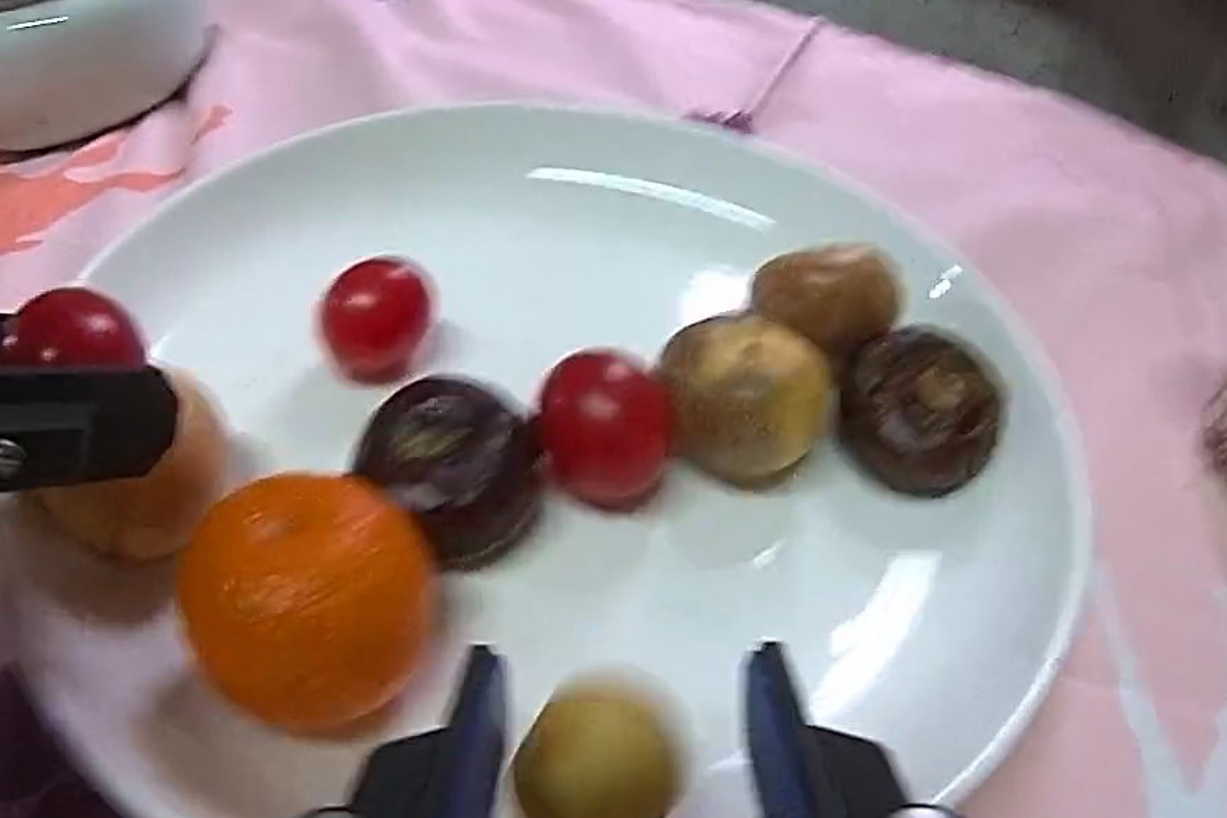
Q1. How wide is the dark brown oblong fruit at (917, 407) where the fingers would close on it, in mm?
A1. Approximately 42 millimeters.

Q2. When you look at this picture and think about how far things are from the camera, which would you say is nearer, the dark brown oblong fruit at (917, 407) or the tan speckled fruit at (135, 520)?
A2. The tan speckled fruit.

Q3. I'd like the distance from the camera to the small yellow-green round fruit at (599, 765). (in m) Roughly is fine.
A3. Approximately 0.10 meters.

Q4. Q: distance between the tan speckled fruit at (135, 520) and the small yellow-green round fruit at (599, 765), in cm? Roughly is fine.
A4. Approximately 11 centimeters.

